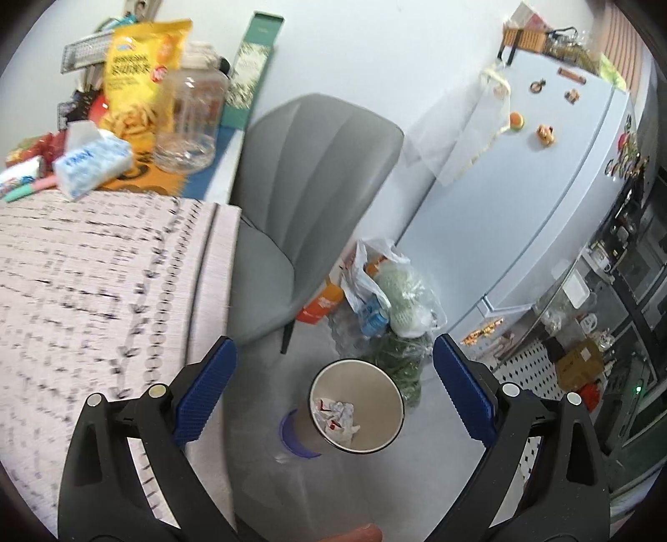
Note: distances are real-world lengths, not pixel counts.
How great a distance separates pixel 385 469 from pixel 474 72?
5.110ft

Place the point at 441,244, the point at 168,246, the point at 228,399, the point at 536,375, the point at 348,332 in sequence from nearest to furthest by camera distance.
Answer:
the point at 168,246 → the point at 228,399 → the point at 441,244 → the point at 348,332 → the point at 536,375

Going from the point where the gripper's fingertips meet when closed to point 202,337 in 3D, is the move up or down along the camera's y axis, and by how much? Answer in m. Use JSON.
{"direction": "down", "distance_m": 0.028}

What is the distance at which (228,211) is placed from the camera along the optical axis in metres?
0.339

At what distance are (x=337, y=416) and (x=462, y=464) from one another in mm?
826

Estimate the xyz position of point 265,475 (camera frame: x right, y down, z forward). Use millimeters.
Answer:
(-225, 696, 626)

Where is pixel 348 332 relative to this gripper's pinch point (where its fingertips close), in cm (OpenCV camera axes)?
(6.3, 23.2, 90.2)

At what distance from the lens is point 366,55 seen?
1.904 ft

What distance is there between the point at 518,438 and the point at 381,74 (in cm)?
88.7

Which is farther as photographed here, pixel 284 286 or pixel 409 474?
pixel 409 474

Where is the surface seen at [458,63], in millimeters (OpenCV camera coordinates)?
(440, -715, 604)

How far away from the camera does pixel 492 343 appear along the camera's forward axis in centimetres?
106.2

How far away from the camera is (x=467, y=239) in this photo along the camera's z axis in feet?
2.606

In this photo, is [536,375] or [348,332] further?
[536,375]

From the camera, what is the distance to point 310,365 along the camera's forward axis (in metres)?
1.008

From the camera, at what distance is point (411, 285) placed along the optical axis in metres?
0.853

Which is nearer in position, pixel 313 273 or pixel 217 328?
pixel 217 328

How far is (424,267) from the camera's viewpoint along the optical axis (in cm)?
98.4

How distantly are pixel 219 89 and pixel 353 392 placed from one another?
790 mm

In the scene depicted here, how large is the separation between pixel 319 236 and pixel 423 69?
2.210 feet

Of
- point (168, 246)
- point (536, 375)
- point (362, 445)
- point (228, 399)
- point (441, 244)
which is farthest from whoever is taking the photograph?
point (536, 375)

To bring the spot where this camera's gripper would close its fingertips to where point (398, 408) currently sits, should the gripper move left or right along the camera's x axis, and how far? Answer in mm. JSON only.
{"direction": "right", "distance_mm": 162}

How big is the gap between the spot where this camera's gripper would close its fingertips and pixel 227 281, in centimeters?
17.7

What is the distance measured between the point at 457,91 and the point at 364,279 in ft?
2.564

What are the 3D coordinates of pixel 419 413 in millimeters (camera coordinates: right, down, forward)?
(400, 678, 1007)

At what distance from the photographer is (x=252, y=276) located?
2.153 ft

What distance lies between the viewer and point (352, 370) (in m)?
0.619
